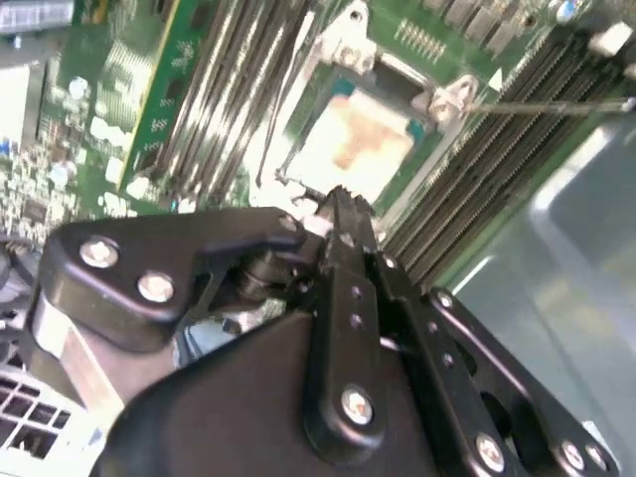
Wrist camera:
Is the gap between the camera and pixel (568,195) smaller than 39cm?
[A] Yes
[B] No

[A]

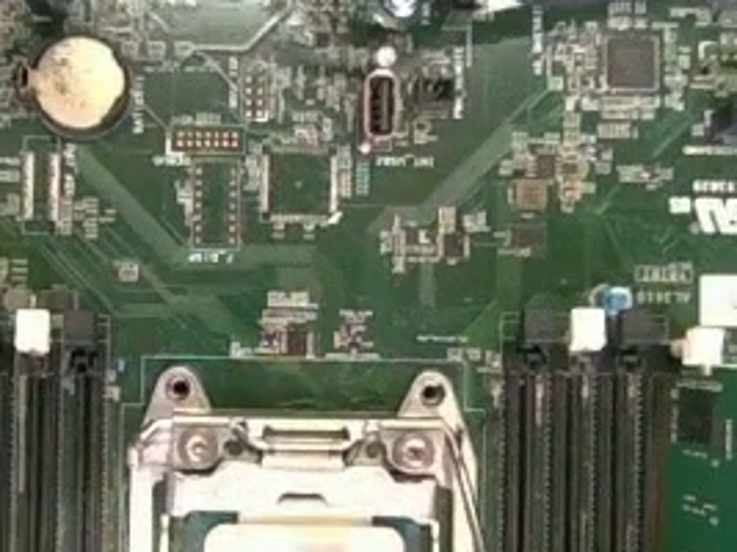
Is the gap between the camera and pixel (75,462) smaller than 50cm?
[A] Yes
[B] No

[A]

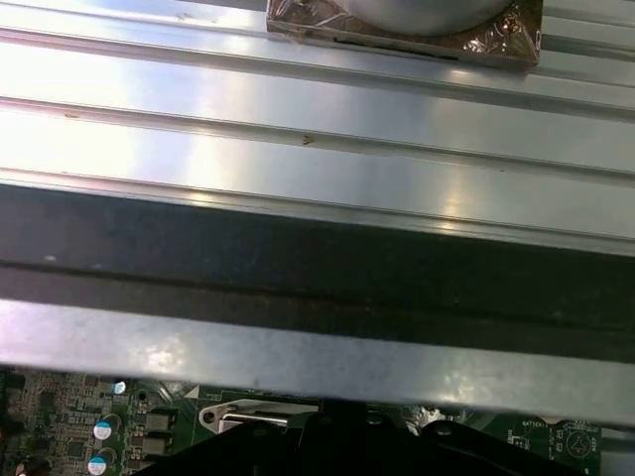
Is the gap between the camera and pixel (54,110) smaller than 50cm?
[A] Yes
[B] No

[A]

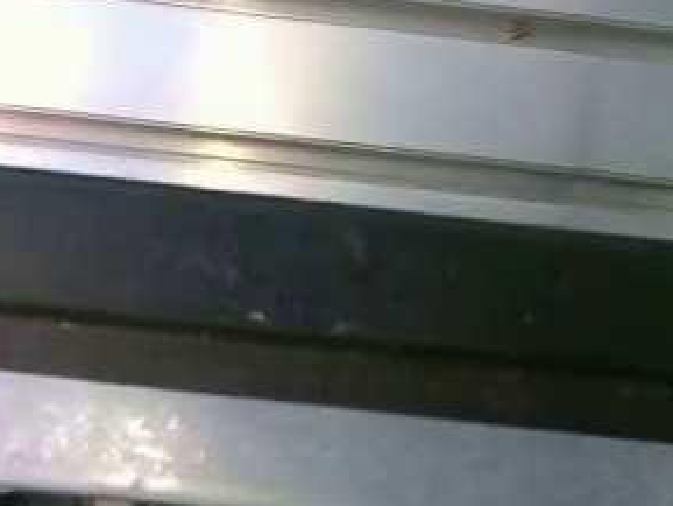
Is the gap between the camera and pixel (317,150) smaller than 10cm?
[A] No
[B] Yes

[A]

